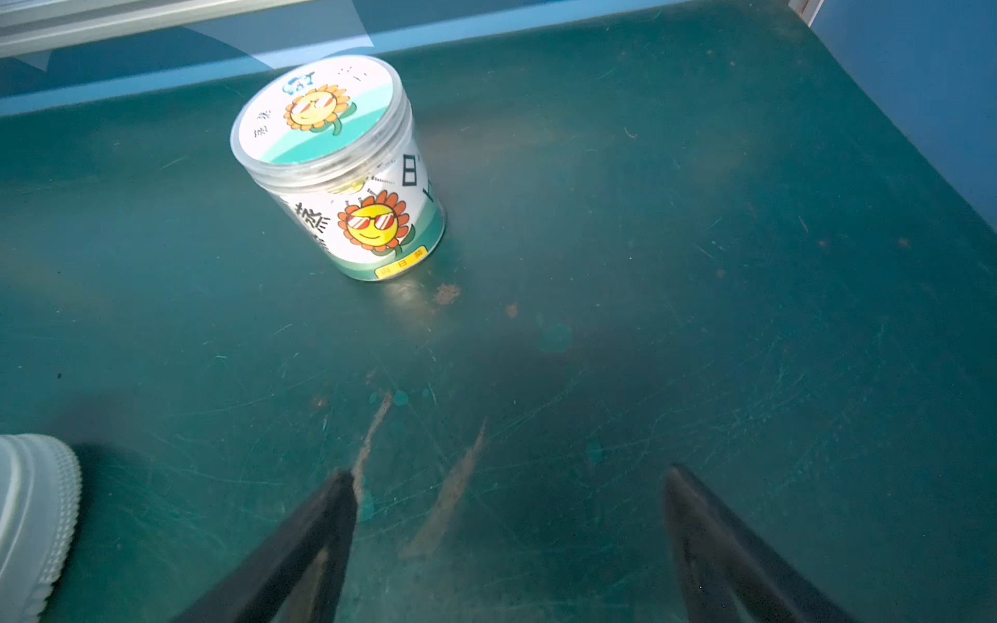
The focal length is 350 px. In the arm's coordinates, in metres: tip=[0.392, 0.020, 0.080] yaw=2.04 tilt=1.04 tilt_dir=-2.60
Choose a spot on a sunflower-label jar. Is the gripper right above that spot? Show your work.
Sunflower-label jar: at (336, 167)
Going straight down, the gripper lands at: (517, 498)
Gap right in the image ≈ -0.070 m
Gap up in the image ≈ 0.115 m
Image right, in the arm's axes = (cos(yaw), sin(yaw)) = (cos(2.04), sin(2.04)) = (-0.452, 0.892)
Image up, in the arm's axes = (-sin(yaw), cos(yaw)) = (-0.892, -0.452)
Move = gap right × image right + gap up × image up = -0.070 × (-0.452, 0.892) + 0.115 × (-0.892, -0.452) = (-0.071, -0.114) m
Target = tip + move = (0.392, 0.020) + (-0.071, -0.114) = (0.321, -0.094) m
Distance to move = √((-0.071)² + (-0.114)²) = 0.134 m
Lined up (within 0.02 m)? 0.134 ≥ 0.02, so no
